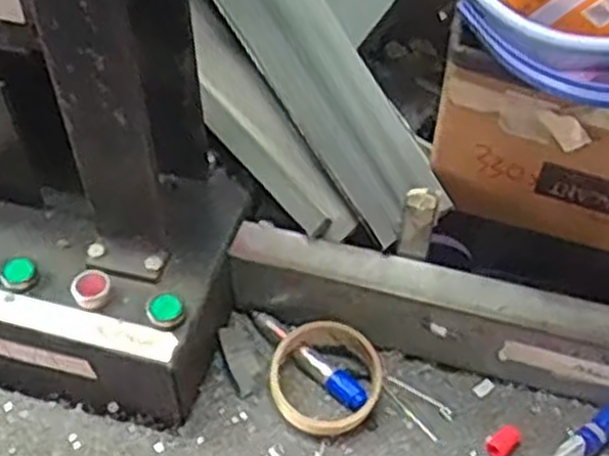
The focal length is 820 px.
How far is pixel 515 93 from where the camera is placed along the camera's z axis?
573mm

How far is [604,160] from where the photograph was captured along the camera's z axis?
0.593 meters

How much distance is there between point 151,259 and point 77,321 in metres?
0.073

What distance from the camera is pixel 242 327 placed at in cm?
69.2

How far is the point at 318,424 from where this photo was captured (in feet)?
2.068

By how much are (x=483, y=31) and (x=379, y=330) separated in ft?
0.901

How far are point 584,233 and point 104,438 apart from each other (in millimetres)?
416

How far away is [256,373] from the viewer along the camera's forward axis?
668 millimetres

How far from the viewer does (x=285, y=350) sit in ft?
2.153

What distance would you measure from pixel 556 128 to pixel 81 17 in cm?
33.3

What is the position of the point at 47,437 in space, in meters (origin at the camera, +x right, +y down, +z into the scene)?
(-0.201, 0.164, 0.636)

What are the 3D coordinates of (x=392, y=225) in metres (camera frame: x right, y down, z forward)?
(0.069, -0.002, 0.645)

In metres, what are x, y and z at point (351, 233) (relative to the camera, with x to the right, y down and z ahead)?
(0.039, 0.005, 0.671)

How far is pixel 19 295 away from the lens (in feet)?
2.049

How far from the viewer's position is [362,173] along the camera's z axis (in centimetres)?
65.5

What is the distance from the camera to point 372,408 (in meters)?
0.639
